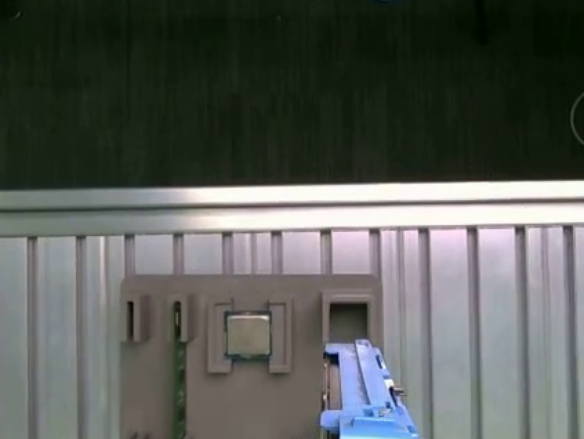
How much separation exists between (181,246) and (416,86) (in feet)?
3.133

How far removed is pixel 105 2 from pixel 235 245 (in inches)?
42.64

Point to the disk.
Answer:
(361,406)

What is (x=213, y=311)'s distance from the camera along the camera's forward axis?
0.426m

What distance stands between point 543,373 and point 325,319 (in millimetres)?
186

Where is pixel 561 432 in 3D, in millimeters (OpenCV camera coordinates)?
(218, 173, 420)

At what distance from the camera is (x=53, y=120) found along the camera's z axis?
130.3cm

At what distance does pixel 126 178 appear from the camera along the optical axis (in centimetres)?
128.6

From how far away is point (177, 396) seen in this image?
0.417 meters

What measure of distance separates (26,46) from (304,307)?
1180 mm

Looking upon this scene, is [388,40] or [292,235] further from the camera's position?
[388,40]

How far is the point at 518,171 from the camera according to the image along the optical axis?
123.9 cm

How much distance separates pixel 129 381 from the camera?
1.432 feet

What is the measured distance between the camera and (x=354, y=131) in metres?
1.261

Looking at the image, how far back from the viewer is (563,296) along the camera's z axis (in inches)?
16.78

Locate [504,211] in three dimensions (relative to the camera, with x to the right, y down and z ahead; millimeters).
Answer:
(173, -6, 433)

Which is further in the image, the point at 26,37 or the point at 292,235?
the point at 26,37
